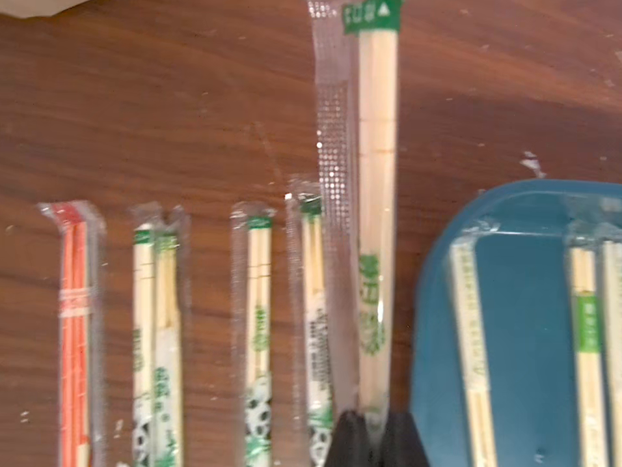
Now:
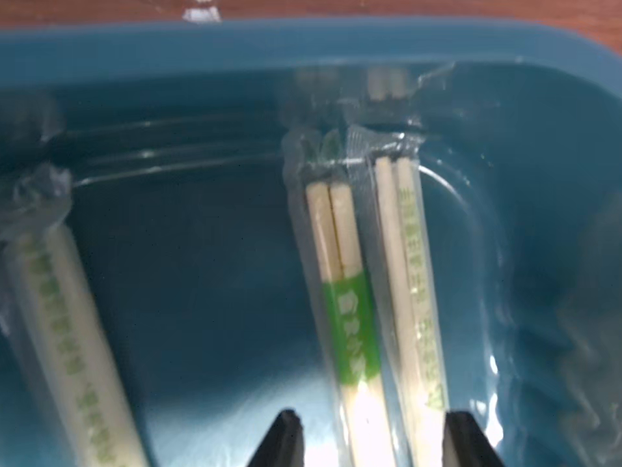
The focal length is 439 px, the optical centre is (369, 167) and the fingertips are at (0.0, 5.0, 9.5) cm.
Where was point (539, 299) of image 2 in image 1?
out of view
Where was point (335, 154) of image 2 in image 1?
[586, 234]
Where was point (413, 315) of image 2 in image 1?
[620, 324]
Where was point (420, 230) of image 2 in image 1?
out of view
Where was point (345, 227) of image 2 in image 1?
[589, 271]
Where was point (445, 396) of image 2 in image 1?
out of view
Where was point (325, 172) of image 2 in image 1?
[582, 243]
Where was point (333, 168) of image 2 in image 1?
[585, 241]
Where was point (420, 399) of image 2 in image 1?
[620, 372]
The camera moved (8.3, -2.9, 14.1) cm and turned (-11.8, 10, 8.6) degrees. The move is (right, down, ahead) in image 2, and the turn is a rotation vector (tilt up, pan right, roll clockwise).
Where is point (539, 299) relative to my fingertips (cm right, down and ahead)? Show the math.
In image 1: out of view, so can't triangulate
Depth: about 11.9 cm
Right of the camera: about 4.6 cm
Down from the camera: about 3.3 cm
Offset = (right, down, depth) - fingertips = (4.6, 3.3, 11.9) - (0.0, 5.0, 9.5) = (4.6, -1.7, 2.4) cm
Between the fingers? no
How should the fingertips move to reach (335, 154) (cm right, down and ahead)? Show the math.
In image 1: (586, 234)
Lens distortion: small
Without the rotation = (586, 234) rotated by (11.8, -10, -8.6) degrees = (497, 116)
Parallax in x = 497 - 335 = 162 px
Pixels from centre = 497 - 369 = 128 px
Depth = (focal length * move right - pixels from centre * move ahead) / parallax = (439 * 8.3 - 128 * 14.1) / 162 = (3643.7 - 1804.8) / 162 = 1838.9 / 162 = 11.4 cm
Right of the camera = (x - centre x) * depth / focal length = (335 - 369) * 11.4 / 439 = -0.9 cm
Down from the camera = (y - centre y) * depth / focal length = (154 - 167) * 11.4 / 439 = -0.3 cm
Offset = (right, down, depth) - fingertips = (-0.9, -0.3, 11.4) - (0.0, 5.0, 9.5) = (-0.9, -5.3, 1.9) cm
Between the fingers? no
